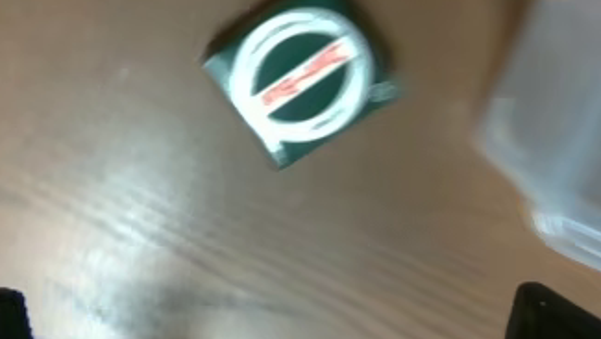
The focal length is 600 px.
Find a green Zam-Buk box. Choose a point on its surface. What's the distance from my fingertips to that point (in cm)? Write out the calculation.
Where the fingertips would meet: at (248, 319), depth ~ 9.5 cm
Green Zam-Buk box: at (296, 69), depth ~ 25.7 cm
Forward = object depth - fingertip depth = 25.7 - 9.5 = 16.2 cm
Right of the fingertips ~ 1.9 cm
Down from the fingertips ~ -5.0 cm
Total distance = sqrt(forward**2 + right**2 + down**2) = sqrt(16.2**2 + 1.9**2 + (-5.0)**2) = 17.1 cm
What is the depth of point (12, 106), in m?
0.287
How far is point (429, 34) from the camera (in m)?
0.281
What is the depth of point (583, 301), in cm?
30.6
